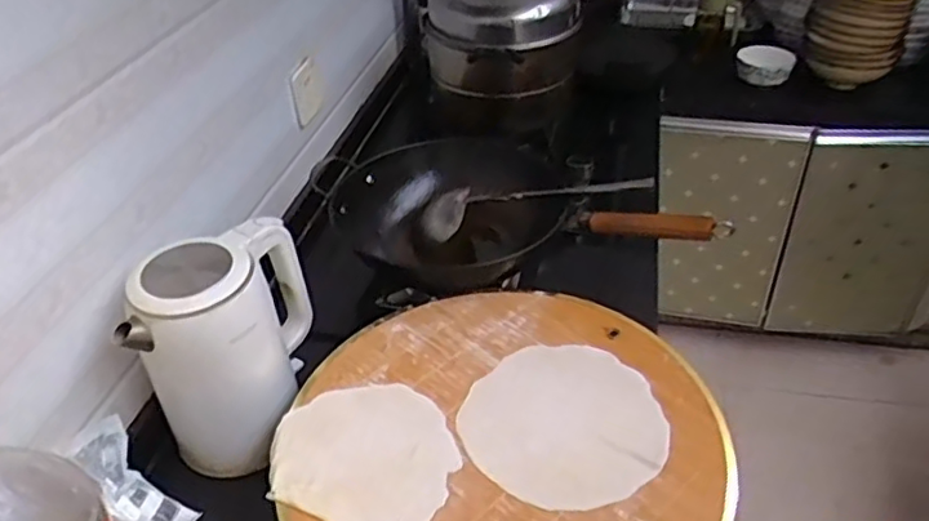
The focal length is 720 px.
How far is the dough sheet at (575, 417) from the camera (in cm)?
76.3
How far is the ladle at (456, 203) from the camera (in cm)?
100.8
